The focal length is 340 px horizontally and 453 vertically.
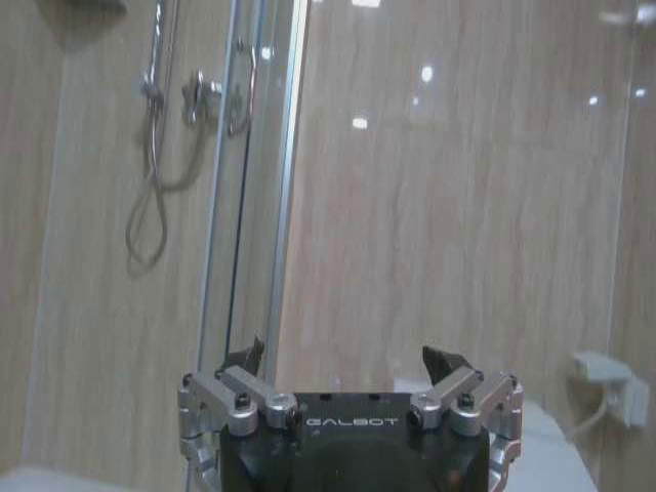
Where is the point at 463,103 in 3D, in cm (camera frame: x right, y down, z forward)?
(43.9, -36.1, 107.8)

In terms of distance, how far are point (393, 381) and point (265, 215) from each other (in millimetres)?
545

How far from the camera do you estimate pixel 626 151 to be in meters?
1.028

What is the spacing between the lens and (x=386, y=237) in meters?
1.060

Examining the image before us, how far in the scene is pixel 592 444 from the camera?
37.73 inches

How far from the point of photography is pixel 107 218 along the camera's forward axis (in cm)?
112.2

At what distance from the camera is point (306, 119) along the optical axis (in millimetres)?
1114

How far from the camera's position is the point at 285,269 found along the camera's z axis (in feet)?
3.524

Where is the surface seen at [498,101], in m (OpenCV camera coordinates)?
(0.550, -0.362, 1.069)

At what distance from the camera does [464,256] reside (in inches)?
40.89

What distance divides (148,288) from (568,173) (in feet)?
4.542

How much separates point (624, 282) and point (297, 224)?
969 mm

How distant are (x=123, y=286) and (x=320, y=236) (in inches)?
26.21

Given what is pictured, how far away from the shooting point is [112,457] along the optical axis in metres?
1.052

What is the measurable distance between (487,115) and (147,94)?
1101 millimetres

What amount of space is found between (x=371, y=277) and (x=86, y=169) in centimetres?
100.7

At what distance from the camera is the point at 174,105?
1133 millimetres

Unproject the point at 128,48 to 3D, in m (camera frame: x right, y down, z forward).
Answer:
(-0.698, -0.528, 1.153)
